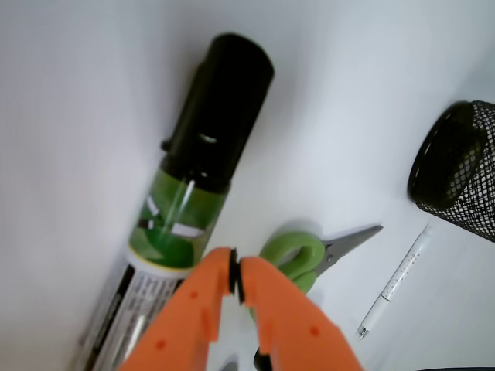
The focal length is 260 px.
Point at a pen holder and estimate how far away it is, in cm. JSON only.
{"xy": [456, 165], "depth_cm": 17.2}
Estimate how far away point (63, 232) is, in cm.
6.4
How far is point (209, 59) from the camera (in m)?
0.062
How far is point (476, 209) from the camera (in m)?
0.172
